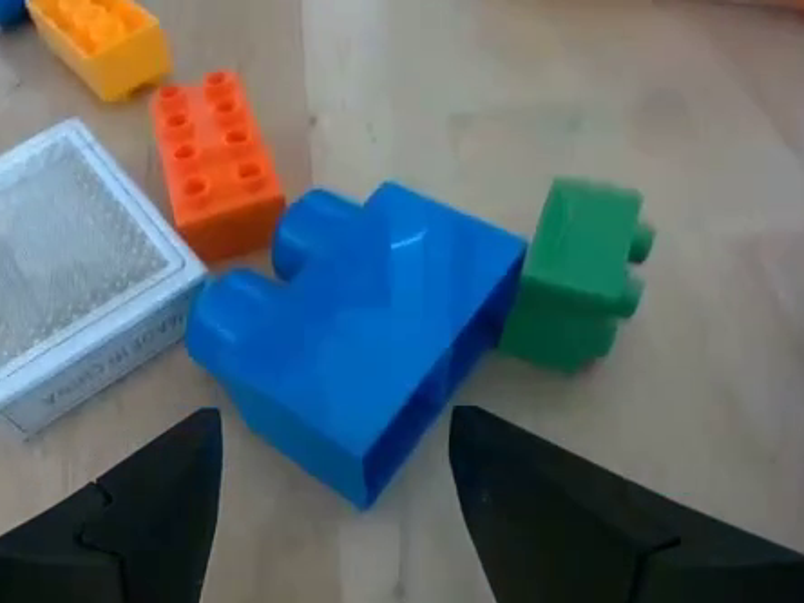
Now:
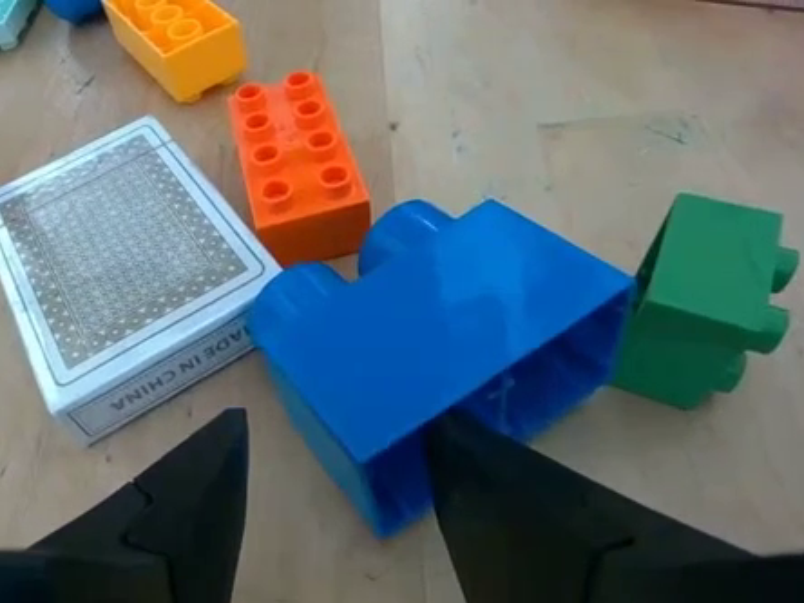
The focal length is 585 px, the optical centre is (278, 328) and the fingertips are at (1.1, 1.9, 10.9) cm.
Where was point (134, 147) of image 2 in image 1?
[60, 149]
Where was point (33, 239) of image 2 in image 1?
out of view
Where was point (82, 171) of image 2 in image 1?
[9, 174]
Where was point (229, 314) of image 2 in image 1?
[152, 307]
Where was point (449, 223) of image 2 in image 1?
[352, 215]
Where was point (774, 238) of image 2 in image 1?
[633, 216]
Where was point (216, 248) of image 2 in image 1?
[139, 245]
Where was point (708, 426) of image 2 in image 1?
[587, 388]
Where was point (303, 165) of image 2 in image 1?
[220, 162]
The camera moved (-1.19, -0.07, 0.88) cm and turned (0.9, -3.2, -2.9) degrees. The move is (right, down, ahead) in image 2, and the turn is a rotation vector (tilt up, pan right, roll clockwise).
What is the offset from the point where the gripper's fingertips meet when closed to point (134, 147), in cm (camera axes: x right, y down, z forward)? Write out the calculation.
Same point in image 1: (60, 149)
Lens distortion: small
Without the rotation = (60, 149) rotated by (-0.9, 3.2, 2.9) degrees = (106, 152)
Shift in x = 106 - 134 = -28 px
Pixels from centre = 106 - 278 = -172 px
Depth = (focal length * move right - pixels from centre * move ahead) / shift = (585 * (-1.19) - (-172) * 0.88) / (-28) = (-696.15 - (-151.36)) / (-28) = -544.79 / (-28) = 19.5 cm
Right of the camera = (x - centre x) * depth / focal length = (134 - 278) * 19.5 / 585 = -4.8 cm
Down from the camera = (y - centre y) * depth / focal length = (147 - 328) * 19.5 / 585 = -6.0 cm
Offset = (right, down, depth) - fingertips = (-4.8, -6.0, 19.5) - (1.1, 1.9, 10.9) = (-5.9, -7.9, 8.6) cm
Would closing now pinch that exact spot? no
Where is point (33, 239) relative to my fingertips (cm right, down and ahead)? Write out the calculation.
Same point in image 1: out of view, so can't triangulate
Depth by eye: about 17.1 cm
Right of the camera = (x - centre x) * depth / focal length = (33 - 278) * 17.1 / 585 = -7.2 cm
Down from the camera = (y - centre y) * depth / focal length = (239 - 328) * 17.1 / 585 = -2.6 cm
Offset = (right, down, depth) - fingertips = (-7.2, -2.6, 17.1) - (1.1, 1.9, 10.9) = (-8.3, -4.5, 6.2) cm
Would closing now pinch that exact spot? no
